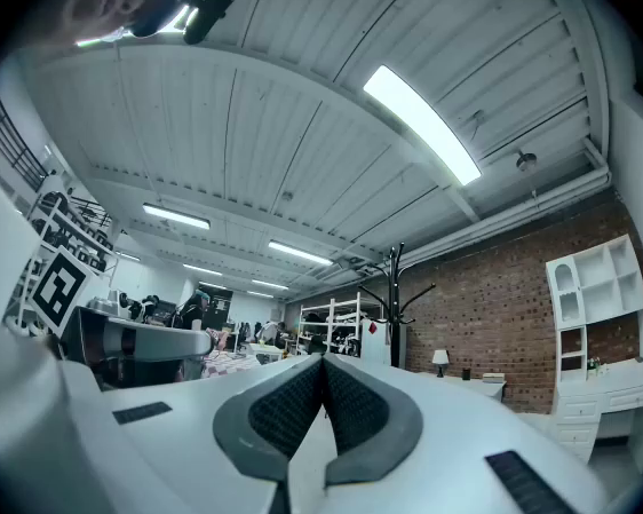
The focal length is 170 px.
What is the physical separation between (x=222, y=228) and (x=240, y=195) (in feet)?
4.190

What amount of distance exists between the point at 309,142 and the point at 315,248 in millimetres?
2282

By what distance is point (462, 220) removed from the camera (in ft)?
6.968

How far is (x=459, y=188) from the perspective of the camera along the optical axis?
5.380 ft

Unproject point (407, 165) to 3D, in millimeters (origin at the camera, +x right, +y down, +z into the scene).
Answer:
(883, -952, 1574)

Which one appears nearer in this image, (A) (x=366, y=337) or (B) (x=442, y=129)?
(B) (x=442, y=129)

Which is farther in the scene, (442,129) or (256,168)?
(256,168)

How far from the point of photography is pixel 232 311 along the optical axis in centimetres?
535.5

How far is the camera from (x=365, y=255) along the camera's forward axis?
3281 mm

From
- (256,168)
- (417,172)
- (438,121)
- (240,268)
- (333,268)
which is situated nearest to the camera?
(438,121)

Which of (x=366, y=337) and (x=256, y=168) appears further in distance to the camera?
(x=366, y=337)

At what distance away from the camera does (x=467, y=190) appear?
1.651m

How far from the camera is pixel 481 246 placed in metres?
1.878

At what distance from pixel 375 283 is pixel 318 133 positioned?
120.95 inches

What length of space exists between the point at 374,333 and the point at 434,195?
2.123 m

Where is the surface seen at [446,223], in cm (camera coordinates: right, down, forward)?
(189.2, -52.4, 227.8)

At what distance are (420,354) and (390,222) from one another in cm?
209.5

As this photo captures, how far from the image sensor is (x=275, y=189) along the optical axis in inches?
85.37

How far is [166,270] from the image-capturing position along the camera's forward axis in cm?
526.4

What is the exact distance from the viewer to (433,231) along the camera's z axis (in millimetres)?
2514

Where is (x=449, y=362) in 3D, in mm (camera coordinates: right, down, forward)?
(1746, 1412, 1797)

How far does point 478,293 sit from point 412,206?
144.8 cm

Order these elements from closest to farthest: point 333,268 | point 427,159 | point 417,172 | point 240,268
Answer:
point 427,159, point 417,172, point 333,268, point 240,268
